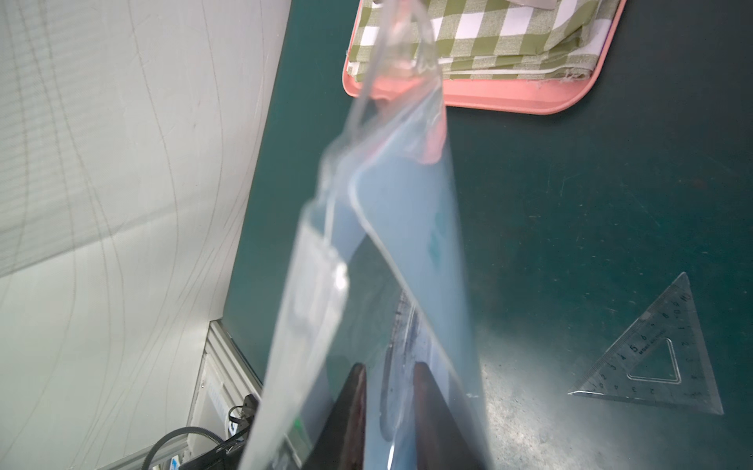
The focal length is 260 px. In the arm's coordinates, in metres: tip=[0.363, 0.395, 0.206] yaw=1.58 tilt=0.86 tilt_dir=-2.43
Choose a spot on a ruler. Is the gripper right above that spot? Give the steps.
Ruler: pixel (668, 327)
Spot straight below the gripper: (509, 315)
Error right in the image ≈ 0.104 m
Error up in the image ≈ 0.001 m
Image right, in the arm's axes = (cos(yaw), sin(yaw)) = (cos(1.58), sin(1.58)) = (-0.009, 1.000)
Image up, in the arm's axes = (-sin(yaw), cos(yaw)) = (-1.000, -0.009)
Move = error right × image right + error up × image up = 0.104 × (-0.009, 1.000) + 0.001 × (-1.000, -0.009) = (-0.002, 0.104) m
New position = tip + move = (0.363, 0.395) + (-0.002, 0.104) = (0.361, 0.499) m
Distance to move = √((-0.002)² + 0.104²) = 0.104 m
Lined up (within 0.02 m)? 0.104 ≥ 0.02, so no
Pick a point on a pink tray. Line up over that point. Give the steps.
Pink tray: pixel (532, 96)
Spot straight below the gripper: (509, 315)
Error right in the image ≈ 0.033 m
Error up in the image ≈ 0.188 m
Image right, in the arm's axes = (cos(yaw), sin(yaw)) = (cos(1.58), sin(1.58)) = (-0.009, 1.000)
Image up, in the arm's axes = (-sin(yaw), cos(yaw)) = (-1.000, -0.009)
Move = error right × image right + error up × image up = 0.033 × (-0.009, 1.000) + 0.188 × (-1.000, -0.009) = (-0.188, 0.031) m
New position = tip + move = (0.363, 0.395) + (-0.188, 0.031) = (0.175, 0.426) m
Distance to move = √((-0.188)² + 0.031²) = 0.191 m
Already lined up (within 0.02 m)? 0.191 ≥ 0.02, so no
